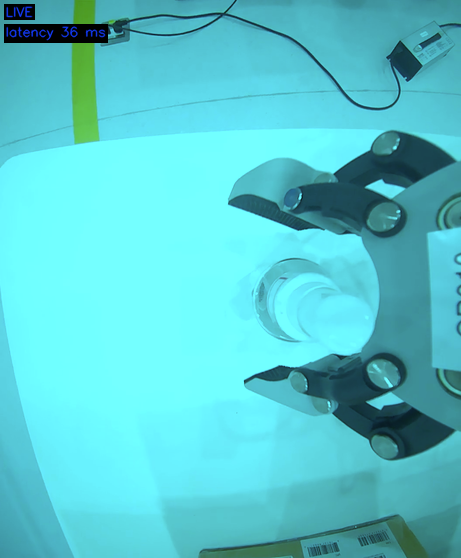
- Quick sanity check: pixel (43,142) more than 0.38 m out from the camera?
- Yes.
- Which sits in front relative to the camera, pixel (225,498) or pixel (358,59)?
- Pixel (225,498) is in front.
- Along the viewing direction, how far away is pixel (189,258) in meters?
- About 0.184 m from the camera.
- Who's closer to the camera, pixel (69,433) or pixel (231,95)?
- Pixel (69,433) is closer to the camera.
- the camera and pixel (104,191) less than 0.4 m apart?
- Yes.
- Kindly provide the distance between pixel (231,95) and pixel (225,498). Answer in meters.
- About 1.099 m.
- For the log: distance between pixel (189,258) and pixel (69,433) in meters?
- Best guess: 0.206 m.
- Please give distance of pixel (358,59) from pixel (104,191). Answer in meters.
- Around 1.175 m.
